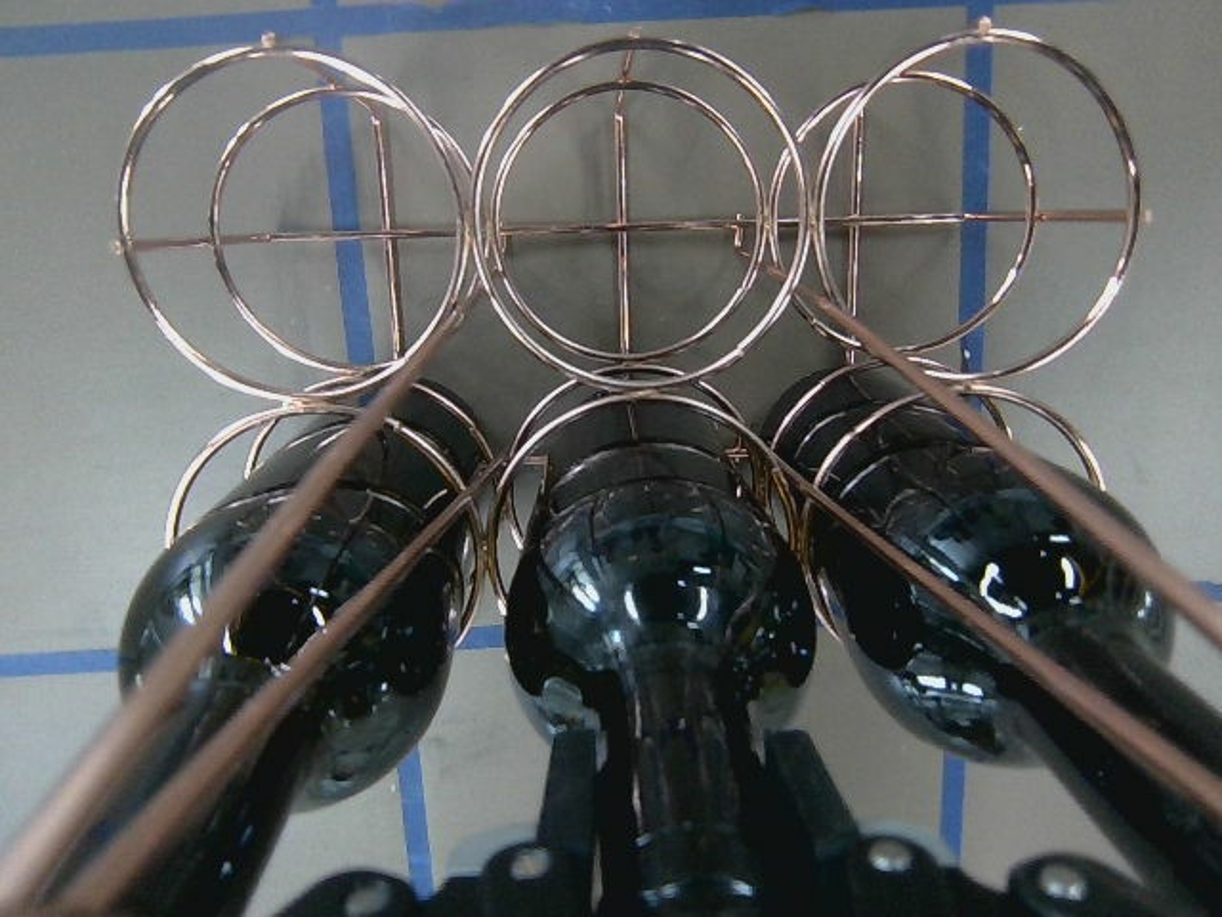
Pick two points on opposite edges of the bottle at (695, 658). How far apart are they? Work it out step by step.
Physical span ~ 6.6 cm
Opposite edges: (510, 655), (811, 660)
Span in the image = sqrt((811 - 510)**2 + (660 - 655)**2) = 301 px
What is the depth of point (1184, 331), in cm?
34.9
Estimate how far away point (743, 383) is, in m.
0.35
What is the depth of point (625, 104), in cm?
32.5
